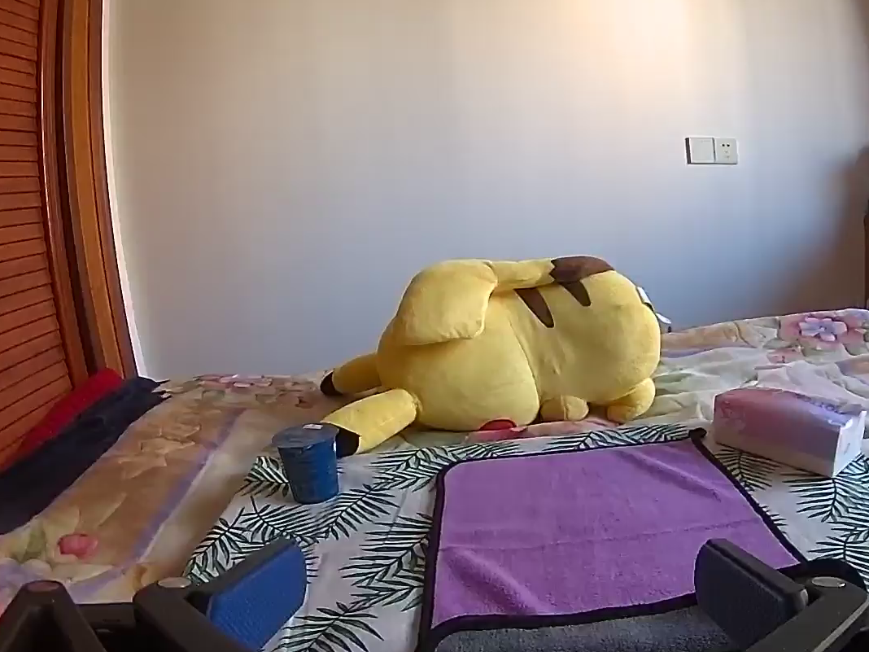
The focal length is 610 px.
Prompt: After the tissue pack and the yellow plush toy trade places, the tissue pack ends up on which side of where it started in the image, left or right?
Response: left

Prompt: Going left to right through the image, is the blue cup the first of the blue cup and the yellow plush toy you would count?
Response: yes

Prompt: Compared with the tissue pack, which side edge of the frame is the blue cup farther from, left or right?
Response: right

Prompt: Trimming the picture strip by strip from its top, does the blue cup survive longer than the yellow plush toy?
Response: yes

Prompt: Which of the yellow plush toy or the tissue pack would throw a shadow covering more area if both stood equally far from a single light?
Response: the yellow plush toy

